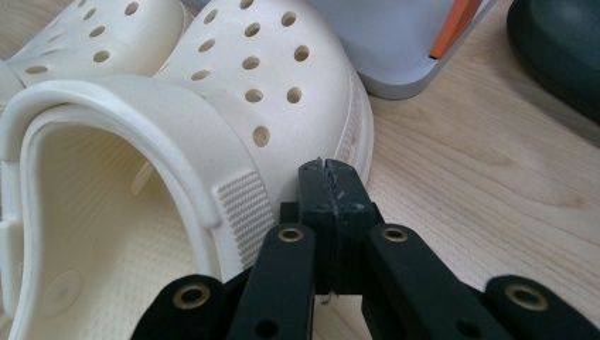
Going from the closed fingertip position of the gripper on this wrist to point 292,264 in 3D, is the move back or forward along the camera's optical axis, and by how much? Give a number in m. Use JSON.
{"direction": "back", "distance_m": 0.051}

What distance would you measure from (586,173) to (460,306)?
14.8 centimetres

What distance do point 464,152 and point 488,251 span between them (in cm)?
5.2

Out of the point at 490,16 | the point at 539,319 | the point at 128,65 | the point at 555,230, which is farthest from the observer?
the point at 490,16

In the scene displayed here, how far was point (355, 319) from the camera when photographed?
0.134 meters

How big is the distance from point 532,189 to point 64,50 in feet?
0.791

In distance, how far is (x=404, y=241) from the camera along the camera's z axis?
0.069 metres

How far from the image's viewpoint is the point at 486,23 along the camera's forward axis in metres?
0.200

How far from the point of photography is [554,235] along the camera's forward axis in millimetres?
136

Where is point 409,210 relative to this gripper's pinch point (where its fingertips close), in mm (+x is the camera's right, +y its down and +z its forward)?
(46, 14, 40)

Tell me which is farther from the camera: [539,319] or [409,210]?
[409,210]

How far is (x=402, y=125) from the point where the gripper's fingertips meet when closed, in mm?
87

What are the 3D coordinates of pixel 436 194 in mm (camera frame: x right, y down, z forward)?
(69, 13, 154)

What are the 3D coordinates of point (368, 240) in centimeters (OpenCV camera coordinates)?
(1.6, 1.6, 7.1)

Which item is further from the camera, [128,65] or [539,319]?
[128,65]

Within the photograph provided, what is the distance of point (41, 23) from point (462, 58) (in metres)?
0.373

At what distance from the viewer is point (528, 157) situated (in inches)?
6.07

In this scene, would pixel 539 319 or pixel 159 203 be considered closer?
pixel 539 319

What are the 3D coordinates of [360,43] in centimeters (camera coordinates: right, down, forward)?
(3.8, -8.0, 19.4)

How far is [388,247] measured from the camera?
0.067m

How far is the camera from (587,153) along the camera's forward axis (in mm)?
150

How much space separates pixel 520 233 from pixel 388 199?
0.195 feet

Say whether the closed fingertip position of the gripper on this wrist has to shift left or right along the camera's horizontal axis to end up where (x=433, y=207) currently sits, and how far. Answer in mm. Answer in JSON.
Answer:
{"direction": "right", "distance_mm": 57}

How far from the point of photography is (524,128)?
16.2 centimetres

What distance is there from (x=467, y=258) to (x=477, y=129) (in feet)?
0.234

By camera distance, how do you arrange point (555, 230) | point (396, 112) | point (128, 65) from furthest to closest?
point (396, 112)
point (128, 65)
point (555, 230)

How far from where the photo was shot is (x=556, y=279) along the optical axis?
128 millimetres
